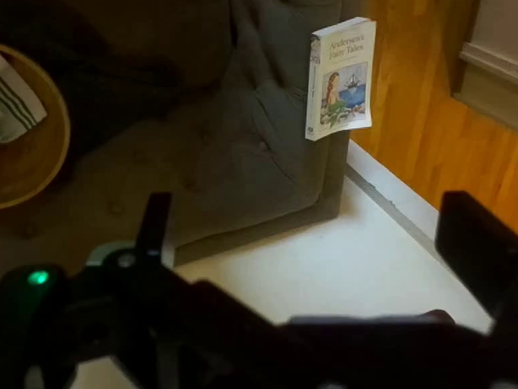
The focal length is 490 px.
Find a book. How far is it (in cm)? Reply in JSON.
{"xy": [343, 42], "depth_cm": 84.0}
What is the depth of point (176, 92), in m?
1.053
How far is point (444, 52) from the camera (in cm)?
210.2
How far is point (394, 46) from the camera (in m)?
2.004
